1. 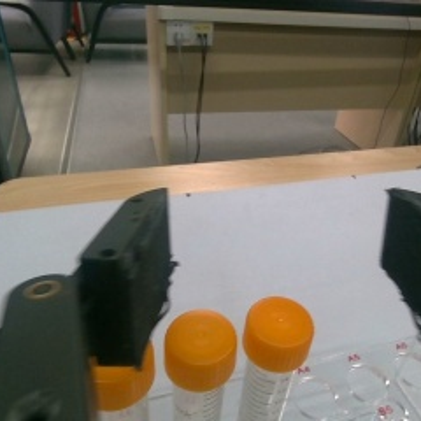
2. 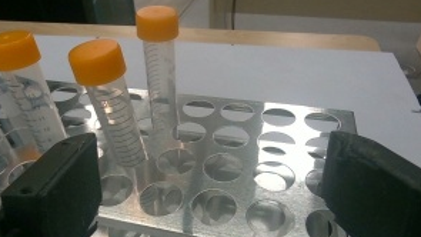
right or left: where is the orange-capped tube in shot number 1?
Right.
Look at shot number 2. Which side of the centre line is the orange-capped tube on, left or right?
Left.
